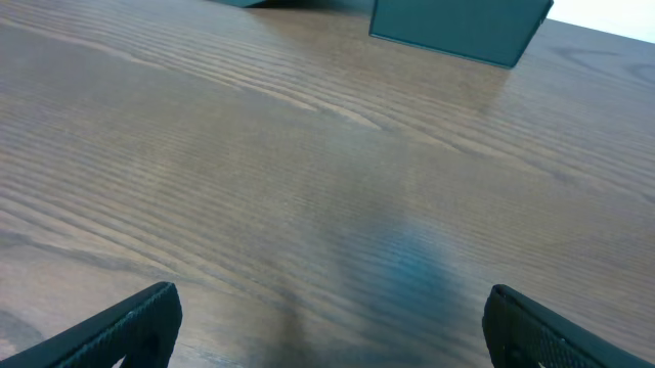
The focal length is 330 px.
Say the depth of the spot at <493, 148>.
About 31 centimetres.
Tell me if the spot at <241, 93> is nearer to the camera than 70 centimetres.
Yep.
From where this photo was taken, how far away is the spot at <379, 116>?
About 32 centimetres.
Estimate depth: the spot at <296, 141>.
About 29 centimetres.
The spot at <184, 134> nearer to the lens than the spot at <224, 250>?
Nope.
